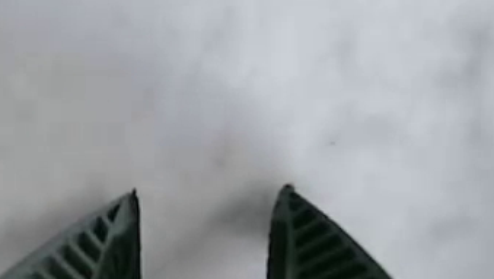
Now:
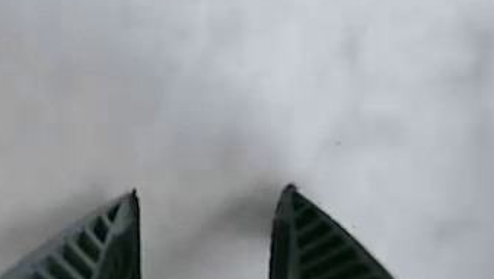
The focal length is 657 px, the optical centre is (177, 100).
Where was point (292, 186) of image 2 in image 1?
[289, 186]
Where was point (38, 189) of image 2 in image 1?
[35, 190]
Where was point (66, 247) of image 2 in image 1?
on the gripper
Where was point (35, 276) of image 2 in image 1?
on the gripper
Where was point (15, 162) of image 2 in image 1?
[12, 164]
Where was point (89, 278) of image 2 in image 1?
on the gripper
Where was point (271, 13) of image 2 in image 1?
[266, 14]
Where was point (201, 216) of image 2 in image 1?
[198, 217]
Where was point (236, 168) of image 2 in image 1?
[232, 169]
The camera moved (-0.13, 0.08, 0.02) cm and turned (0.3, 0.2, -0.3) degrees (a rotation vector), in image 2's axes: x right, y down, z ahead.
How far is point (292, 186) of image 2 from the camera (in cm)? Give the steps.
In image 1: (289, 186)
Lens distortion: small
With the camera's turn undone = (289, 186) rotated by (-0.3, -0.2, 0.3) degrees = (286, 190)
Shift in x = 286 - 292 = -6 px, too small to triangulate
Depth ~ 12.5 cm
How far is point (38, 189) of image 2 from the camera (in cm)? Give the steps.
In image 1: (35, 190)
Lens distortion: small
With the camera's turn undone = (35, 190) rotated by (-0.3, -0.2, 0.3) degrees = (32, 193)
Shift in x = 32 - 38 = -6 px, too small to triangulate
Depth ~ 13.2 cm
